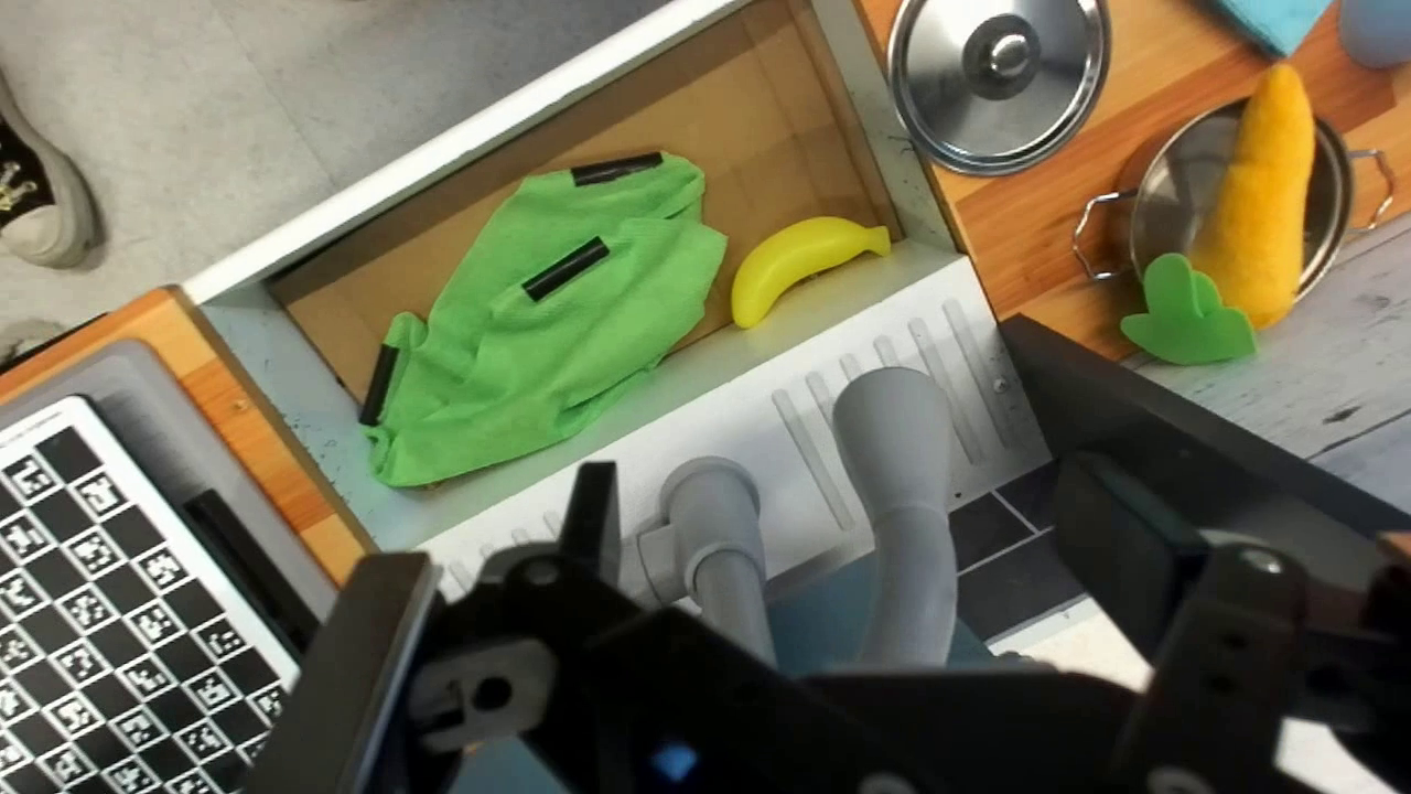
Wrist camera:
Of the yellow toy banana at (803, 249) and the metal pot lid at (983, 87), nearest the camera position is the metal pot lid.
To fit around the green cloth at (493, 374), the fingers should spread 11.7 cm.
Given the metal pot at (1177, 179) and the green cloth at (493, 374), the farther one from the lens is the green cloth.
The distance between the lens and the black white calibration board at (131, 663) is 36.9 cm.
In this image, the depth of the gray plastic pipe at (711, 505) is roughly 38.0 cm.
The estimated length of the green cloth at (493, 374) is 25.4 cm.
